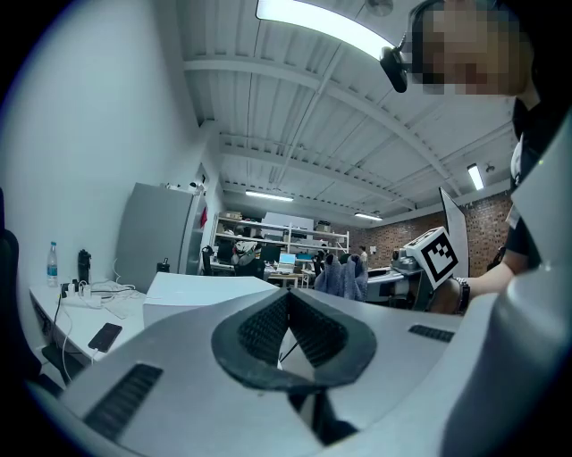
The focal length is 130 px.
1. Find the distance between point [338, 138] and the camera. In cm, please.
184 centimetres
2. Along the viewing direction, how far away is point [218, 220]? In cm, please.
333 centimetres
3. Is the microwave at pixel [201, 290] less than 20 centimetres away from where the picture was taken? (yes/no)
no
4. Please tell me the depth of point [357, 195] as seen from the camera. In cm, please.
351 centimetres
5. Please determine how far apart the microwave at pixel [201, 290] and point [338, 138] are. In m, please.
2.39 metres
